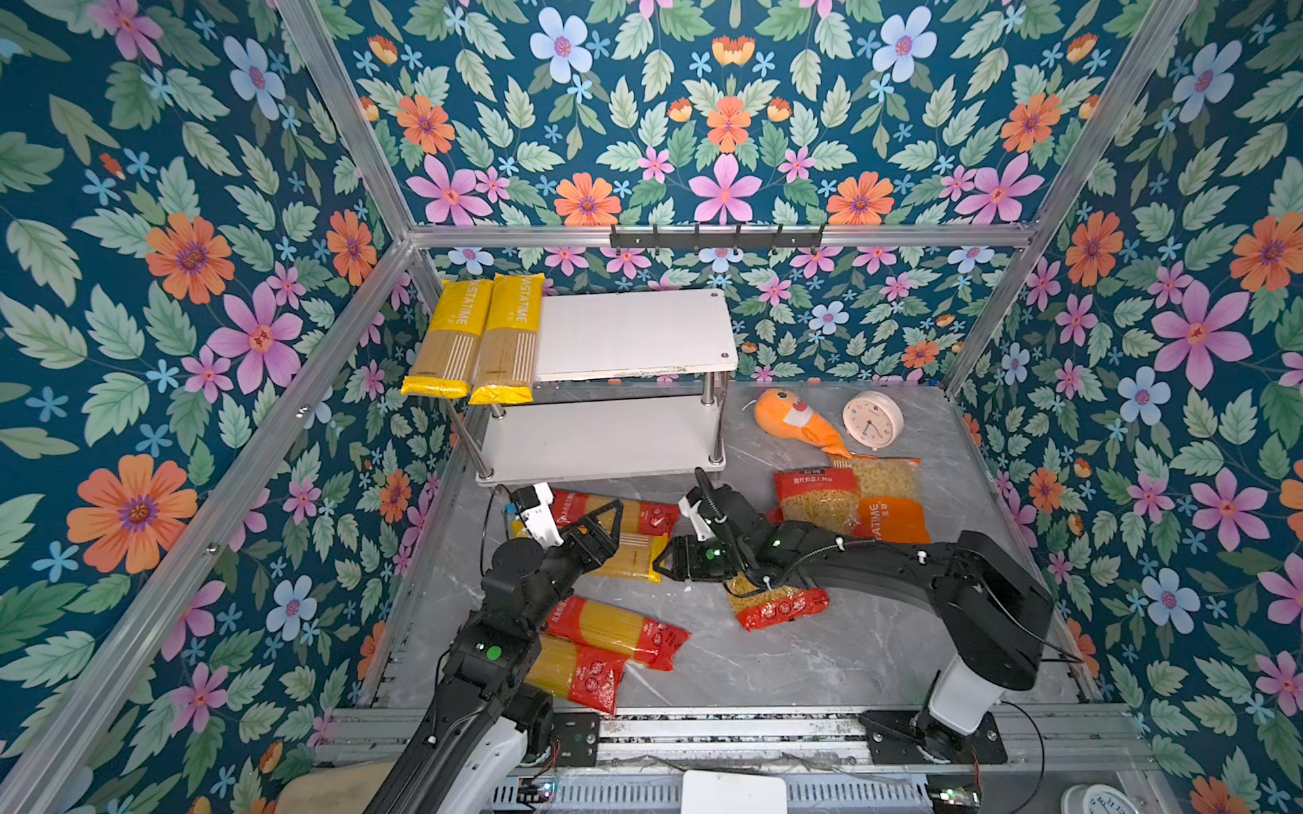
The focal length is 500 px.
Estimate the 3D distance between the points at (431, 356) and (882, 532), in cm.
83.2
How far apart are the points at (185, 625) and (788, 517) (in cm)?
84.6
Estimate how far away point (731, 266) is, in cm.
102.0
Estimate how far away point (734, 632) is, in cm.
86.0
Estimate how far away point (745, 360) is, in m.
1.213
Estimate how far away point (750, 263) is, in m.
1.017
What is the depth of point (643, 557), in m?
0.932
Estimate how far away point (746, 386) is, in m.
1.263
